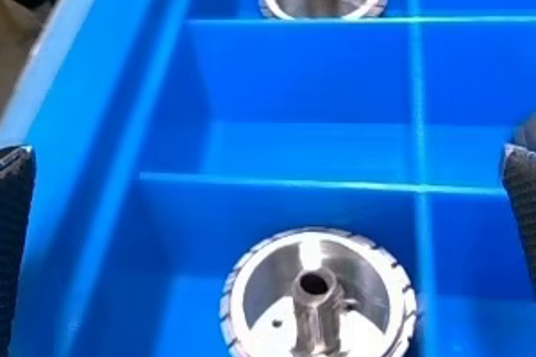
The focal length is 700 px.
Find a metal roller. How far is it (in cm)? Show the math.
Position in the image: (317, 304)
Edges: (220, 315), (415, 315)
Size in the image = 415 − 220 = 195 px
Real size ≈ 3.5 cm
Depth = focal length × real size / size in the image = 700 × 3.5 / 195 = 12.6 cm
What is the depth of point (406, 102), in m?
0.173
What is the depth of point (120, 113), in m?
0.138
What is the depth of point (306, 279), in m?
0.129
